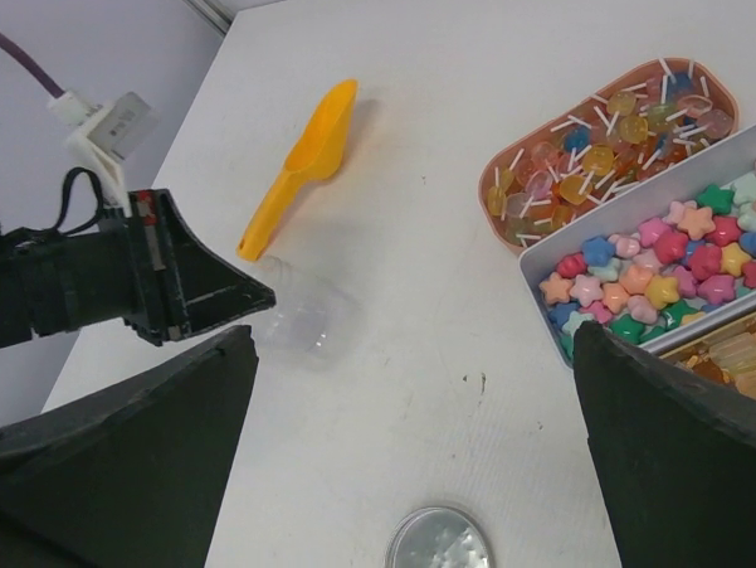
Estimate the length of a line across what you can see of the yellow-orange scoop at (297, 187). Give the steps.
Real size ≈ 21.8 cm
Edge pixels: (254, 259), (357, 89)
Apparent size = √((357 - 254)² + (259 - 89)²) = 199 px
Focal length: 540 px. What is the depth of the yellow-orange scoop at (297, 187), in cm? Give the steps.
Depth = focal length × real size / apparent size = 540 × 21.8 / 199 = 59.2 cm
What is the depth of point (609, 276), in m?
0.388
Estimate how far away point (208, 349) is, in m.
0.118
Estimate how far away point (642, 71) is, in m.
0.409
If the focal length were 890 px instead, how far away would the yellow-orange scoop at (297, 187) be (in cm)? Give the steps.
Depth = focal length × real size / apparent size = 890 × 21.8 / 199 = 97.5 cm
